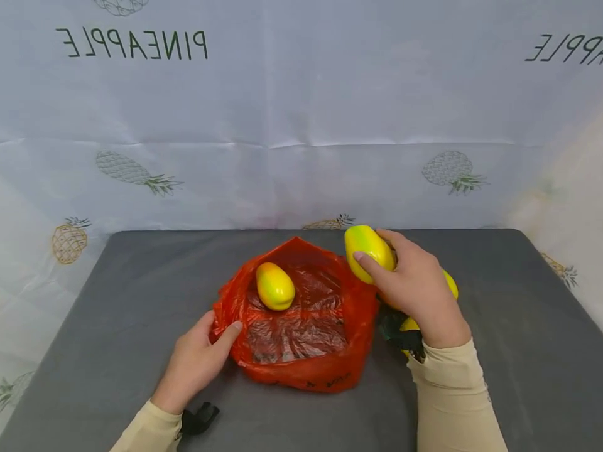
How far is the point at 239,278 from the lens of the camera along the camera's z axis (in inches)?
19.47

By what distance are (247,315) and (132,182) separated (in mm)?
371

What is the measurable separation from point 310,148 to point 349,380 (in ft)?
1.40

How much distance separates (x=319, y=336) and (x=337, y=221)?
0.30 metres

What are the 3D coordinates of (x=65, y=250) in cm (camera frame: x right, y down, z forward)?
(-54.6, 6.2, 63.1)

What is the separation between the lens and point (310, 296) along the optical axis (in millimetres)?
581

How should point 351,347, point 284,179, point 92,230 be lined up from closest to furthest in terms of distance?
point 351,347
point 284,179
point 92,230

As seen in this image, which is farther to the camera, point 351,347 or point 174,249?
point 174,249

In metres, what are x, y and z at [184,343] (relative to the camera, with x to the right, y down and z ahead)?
(-0.167, 0.186, 0.403)

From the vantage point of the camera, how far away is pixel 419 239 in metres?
0.68

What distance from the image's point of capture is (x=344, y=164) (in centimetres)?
56.0

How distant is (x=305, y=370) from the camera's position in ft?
1.39

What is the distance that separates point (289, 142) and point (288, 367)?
39.3cm

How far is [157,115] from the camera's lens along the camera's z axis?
0.44 metres

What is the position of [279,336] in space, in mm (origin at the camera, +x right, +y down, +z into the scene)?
(-41, 224, 524)

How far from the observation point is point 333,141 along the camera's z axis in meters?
0.51

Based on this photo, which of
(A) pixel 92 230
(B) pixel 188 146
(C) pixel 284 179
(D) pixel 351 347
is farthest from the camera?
(A) pixel 92 230

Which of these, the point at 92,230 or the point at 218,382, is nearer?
the point at 218,382

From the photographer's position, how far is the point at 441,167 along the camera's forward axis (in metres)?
0.58

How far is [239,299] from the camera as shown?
0.51m

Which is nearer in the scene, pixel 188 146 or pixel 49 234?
pixel 188 146

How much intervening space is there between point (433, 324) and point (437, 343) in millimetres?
23

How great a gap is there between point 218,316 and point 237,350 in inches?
2.59
